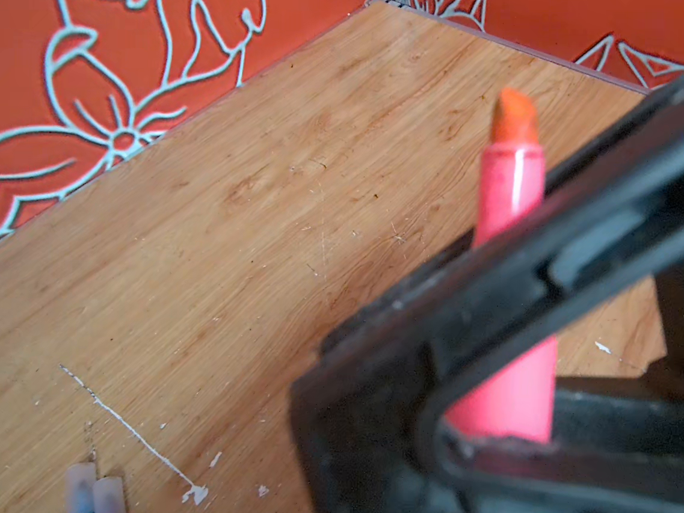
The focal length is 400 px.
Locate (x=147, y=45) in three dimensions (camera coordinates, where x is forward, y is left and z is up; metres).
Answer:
(0.544, 0.208, 0.222)

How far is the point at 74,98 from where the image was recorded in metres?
0.529

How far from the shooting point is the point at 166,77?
571 millimetres

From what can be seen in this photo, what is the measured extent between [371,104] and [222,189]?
191 millimetres

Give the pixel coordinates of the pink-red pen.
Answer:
(512, 195)

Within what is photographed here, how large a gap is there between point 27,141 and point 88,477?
35.4 centimetres

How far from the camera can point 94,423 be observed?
1.158ft

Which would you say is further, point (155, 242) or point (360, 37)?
point (360, 37)

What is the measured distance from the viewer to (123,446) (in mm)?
334

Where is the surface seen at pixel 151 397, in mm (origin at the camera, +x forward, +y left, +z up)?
(352, 139, -102)

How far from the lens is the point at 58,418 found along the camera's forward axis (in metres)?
0.364

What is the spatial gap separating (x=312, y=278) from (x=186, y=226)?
15.5 cm

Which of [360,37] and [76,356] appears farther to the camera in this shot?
[360,37]

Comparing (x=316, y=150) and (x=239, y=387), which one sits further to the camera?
(x=316, y=150)

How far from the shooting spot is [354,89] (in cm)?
52.7

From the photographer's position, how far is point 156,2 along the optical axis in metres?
0.531

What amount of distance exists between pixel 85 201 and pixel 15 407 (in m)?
0.214

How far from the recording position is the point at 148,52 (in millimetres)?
548
